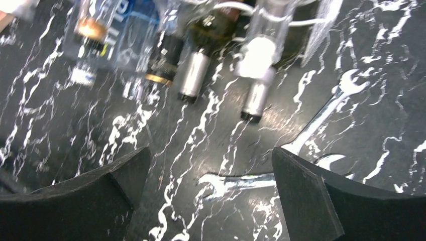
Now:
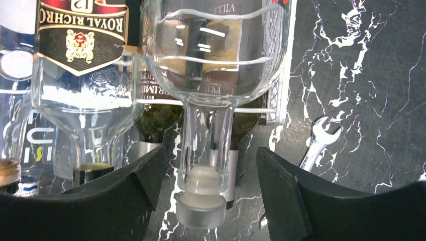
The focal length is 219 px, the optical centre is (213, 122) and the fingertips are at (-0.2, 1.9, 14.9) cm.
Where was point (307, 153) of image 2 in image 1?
[331, 99]
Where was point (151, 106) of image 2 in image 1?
[210, 21]
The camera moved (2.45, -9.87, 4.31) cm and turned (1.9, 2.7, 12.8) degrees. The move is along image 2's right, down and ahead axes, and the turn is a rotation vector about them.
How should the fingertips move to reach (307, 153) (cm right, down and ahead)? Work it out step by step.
Same point in image 1: (331, 99)
Lens distortion: small
Corrected for the turn = (331, 99) rotated by (-1.9, -2.7, -12.8) degrees = (311, 83)
Parallax in y = 83 - 153 = -70 px
Pixels from centre = 83 - 122 = -39 px
Depth = (focal length × move down - pixels from centre × move ahead) / parallax = (219 × (-9.87) - (-39) × 4.31) / (-70) = (-2161.53 - (-168.09)) / (-70) = -1993.44 / (-70) = 28.5 cm
Right of the camera = (x - centre x) × depth / focal length = (307 - 213) × 28.5 / 219 = 12.2 cm
Down from the camera = (y - centre y) × depth / focal length = (153 - 122) × 28.5 / 219 = 4.0 cm
Offset = (right, down, depth) - fingertips = (12.2, 4.0, 28.5) - (-0.2, 1.9, 14.9) = (12.4, 2.1, 13.6) cm
Between the fingers? no
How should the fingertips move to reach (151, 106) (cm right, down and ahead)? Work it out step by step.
Same point in image 1: (210, 21)
Lens distortion: small
Corrected for the turn = (210, 21) rotated by (-1.9, -2.7, -12.8) degrees = (179, 33)
Parallax in y = 33 - 106 = -73 px
Pixels from centre = 33 - 122 = -89 px
Depth = (focal length × move down - pixels from centre × move ahead) / parallax = (219 × (-9.87) - (-89) × 4.31) / (-73) = (-2161.53 - (-383.59)) / (-73) = -1777.94 / (-73) = 24.4 cm
Right of the camera = (x - centre x) × depth / focal length = (151 - 213) × 24.4 / 219 = -6.9 cm
Down from the camera = (y - centre y) × depth / focal length = (106 - 122) × 24.4 / 219 = -1.8 cm
Offset = (right, down, depth) - fingertips = (-6.9, -1.8, 24.4) - (-0.2, 1.9, 14.9) = (-6.7, -3.7, 9.5) cm
Between the fingers? no
